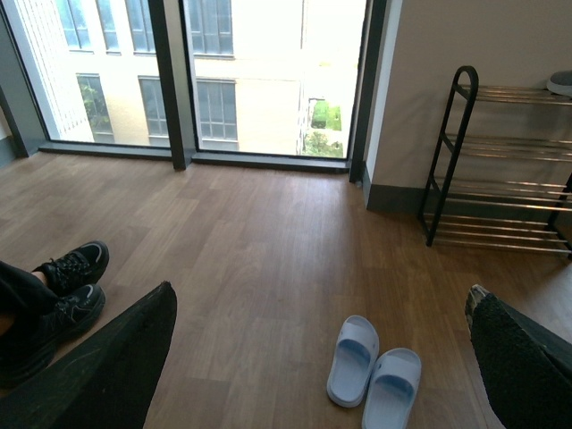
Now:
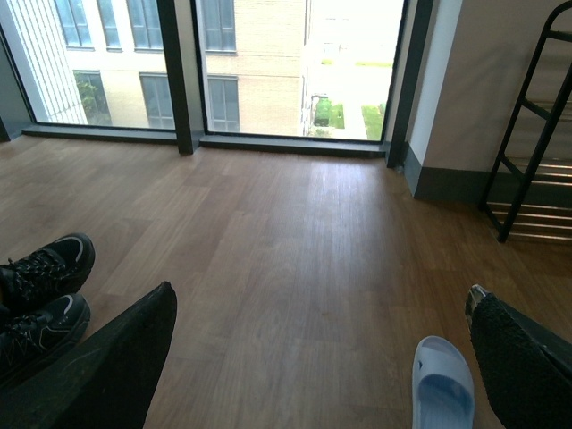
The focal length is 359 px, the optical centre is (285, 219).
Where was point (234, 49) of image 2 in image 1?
[232, 53]
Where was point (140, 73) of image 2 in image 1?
[139, 76]
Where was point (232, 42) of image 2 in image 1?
[230, 46]
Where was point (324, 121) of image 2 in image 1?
[322, 124]
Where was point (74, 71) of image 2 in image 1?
[74, 75]
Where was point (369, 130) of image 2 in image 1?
hidden
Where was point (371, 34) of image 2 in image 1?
hidden
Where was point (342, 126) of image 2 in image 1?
[339, 128]
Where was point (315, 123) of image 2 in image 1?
[313, 125]
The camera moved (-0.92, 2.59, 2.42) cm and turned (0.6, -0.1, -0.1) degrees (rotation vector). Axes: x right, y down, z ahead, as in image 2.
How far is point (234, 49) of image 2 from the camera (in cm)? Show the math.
In image 1: (232, 53)
Lens distortion: small
Without the rotation = (232, 53) rotated by (-0.6, 0.1, 0.1) degrees = (233, 57)
Disparity in y = 57 − 49 = 8 px, too small to triangulate
Depth ≈ 152.1 cm
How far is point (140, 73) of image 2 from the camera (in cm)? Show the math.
In image 1: (139, 76)
Lens distortion: small
Without the rotation = (139, 76) rotated by (-0.6, 0.1, 0.1) degrees = (141, 80)
Disparity in y = 80 − 73 = 7 px, too small to triangulate
Depth ≈ 161.2 cm
